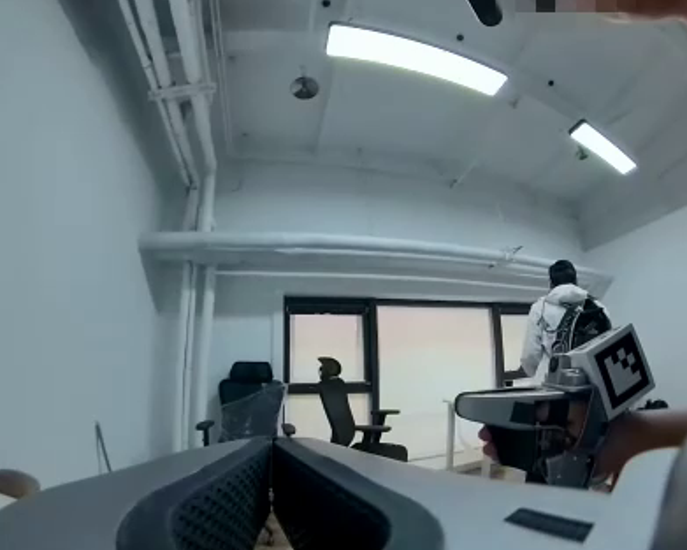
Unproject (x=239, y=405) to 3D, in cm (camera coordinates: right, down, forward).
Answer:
(-75.7, 100.0, 175.7)

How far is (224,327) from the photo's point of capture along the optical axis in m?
2.05

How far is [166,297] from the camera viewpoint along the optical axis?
2.00m

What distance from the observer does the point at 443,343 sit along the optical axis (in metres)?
2.99

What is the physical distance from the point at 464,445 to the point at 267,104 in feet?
13.31

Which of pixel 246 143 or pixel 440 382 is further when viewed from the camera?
pixel 440 382

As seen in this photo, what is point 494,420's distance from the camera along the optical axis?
239 mm

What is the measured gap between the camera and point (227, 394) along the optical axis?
5.848 ft

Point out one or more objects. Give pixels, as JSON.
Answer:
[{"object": "case", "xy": [14, 484]}]

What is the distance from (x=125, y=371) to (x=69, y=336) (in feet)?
2.13

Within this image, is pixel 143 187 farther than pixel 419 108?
No

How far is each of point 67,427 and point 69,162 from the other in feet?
4.32

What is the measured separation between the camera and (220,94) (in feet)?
5.74

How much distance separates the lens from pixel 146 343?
1663 mm

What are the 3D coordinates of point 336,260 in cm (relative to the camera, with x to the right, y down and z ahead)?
(-5.6, -12.0, 226.3)

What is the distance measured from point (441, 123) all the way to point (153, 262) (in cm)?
307.5

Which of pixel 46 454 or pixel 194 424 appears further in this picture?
pixel 194 424

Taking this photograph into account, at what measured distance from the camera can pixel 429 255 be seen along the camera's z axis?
2.26 metres
